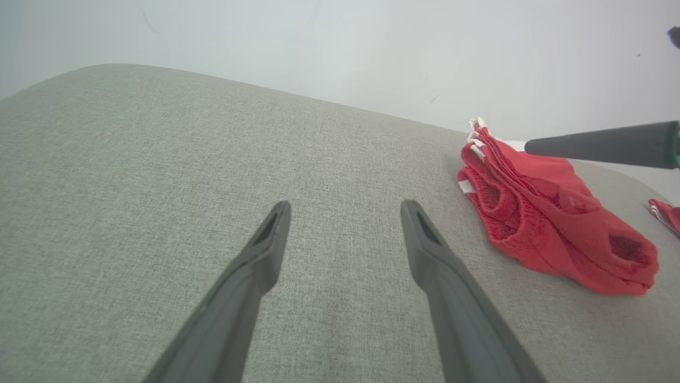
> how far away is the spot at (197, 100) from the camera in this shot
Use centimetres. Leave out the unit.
32.7
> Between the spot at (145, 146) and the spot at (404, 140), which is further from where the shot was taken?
spot at (404, 140)
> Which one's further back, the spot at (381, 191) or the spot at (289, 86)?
spot at (289, 86)
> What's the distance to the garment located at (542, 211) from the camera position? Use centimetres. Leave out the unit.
21.3
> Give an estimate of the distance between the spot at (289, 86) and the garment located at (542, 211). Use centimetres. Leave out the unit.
52.2
